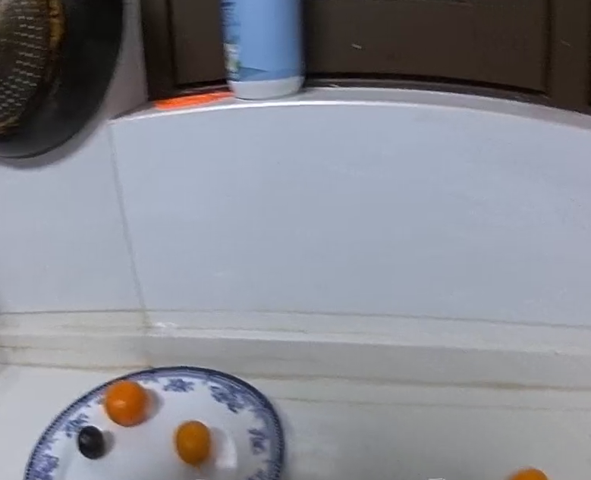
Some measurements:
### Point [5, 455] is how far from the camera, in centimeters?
33.9 centimeters.

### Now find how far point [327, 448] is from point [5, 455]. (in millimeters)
301 millimeters.

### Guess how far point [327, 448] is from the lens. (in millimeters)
341 millimeters.

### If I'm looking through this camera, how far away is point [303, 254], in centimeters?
39.6 centimeters.

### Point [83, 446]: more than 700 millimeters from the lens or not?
No.

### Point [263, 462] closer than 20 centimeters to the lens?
No.

